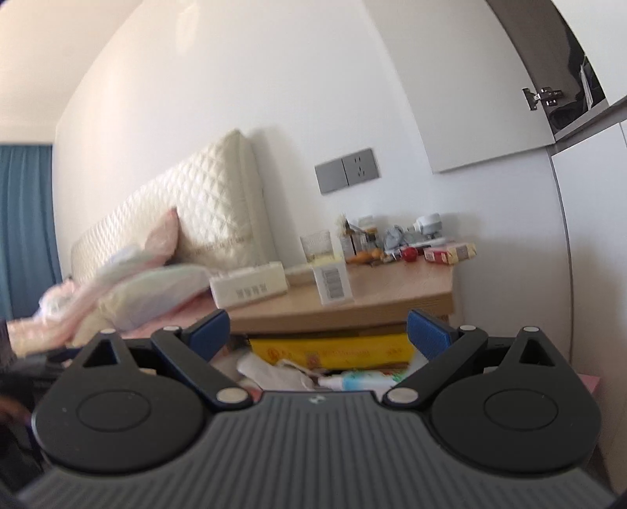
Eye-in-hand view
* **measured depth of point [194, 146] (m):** 1.026
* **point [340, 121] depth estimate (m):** 0.785
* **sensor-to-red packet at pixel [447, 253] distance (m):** 0.395
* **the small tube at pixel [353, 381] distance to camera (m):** 0.350
